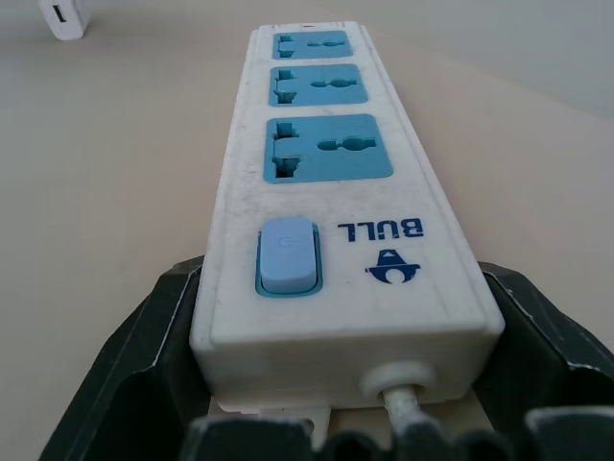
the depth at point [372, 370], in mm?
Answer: 69mm.
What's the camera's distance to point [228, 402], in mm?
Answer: 75mm.
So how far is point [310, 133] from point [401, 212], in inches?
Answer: 1.5in.
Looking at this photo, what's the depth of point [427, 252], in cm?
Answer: 7.3cm.
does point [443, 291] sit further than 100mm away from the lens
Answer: No.
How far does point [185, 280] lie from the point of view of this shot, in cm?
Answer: 7.5cm.
